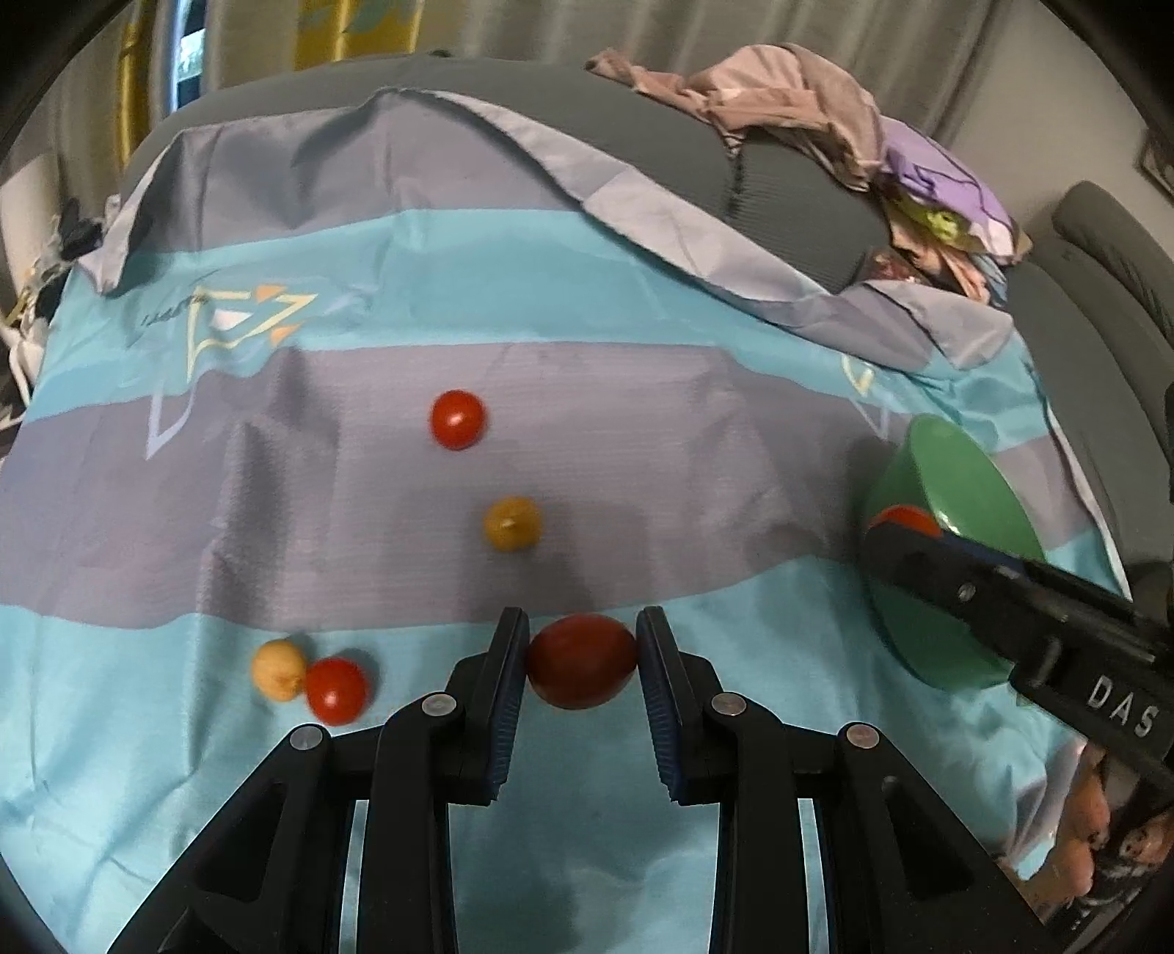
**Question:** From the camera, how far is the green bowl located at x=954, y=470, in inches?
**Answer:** 11.0 in

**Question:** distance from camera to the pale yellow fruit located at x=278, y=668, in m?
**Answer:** 0.140 m

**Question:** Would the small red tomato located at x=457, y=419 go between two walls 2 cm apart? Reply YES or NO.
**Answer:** NO

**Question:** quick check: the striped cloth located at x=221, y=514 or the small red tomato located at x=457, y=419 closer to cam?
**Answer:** The striped cloth

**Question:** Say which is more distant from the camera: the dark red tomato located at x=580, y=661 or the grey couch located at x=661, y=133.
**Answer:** The grey couch

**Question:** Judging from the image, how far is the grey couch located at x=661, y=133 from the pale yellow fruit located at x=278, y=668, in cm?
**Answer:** 57.1 cm

